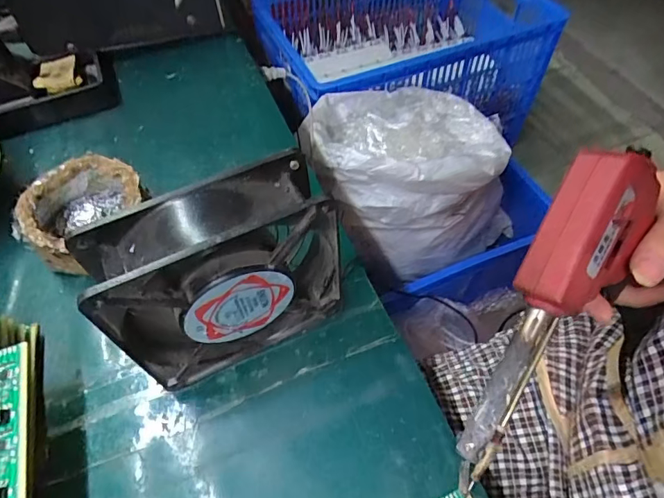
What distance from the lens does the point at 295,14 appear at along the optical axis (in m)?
1.422

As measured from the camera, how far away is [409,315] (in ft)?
2.954

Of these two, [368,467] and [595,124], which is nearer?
[368,467]

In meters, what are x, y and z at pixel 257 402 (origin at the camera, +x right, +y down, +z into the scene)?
(-0.045, 0.093, 0.273)

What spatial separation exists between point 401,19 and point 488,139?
3.048ft

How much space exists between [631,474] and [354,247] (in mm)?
657

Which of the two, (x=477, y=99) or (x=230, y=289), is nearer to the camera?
(x=230, y=289)

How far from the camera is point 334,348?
0.292 meters

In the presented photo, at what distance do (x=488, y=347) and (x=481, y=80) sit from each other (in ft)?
3.307

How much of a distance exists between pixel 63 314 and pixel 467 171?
0.712m

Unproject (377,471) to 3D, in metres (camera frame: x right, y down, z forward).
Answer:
(0.025, 0.124, 0.252)

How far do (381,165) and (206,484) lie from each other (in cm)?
60.9

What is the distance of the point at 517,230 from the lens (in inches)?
46.27

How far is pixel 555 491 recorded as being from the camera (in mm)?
332

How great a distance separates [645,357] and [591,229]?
98 millimetres

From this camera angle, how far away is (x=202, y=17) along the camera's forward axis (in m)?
0.441

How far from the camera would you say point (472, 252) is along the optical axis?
110.1 cm

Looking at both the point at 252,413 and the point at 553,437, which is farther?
the point at 553,437

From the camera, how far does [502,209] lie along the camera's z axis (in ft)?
3.727

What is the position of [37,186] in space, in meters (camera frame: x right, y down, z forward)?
(-0.208, -0.044, 0.320)

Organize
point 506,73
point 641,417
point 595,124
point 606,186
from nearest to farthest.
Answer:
point 606,186 → point 641,417 → point 506,73 → point 595,124

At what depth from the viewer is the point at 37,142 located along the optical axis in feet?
1.280

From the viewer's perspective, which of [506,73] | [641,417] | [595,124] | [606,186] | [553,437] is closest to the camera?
[606,186]
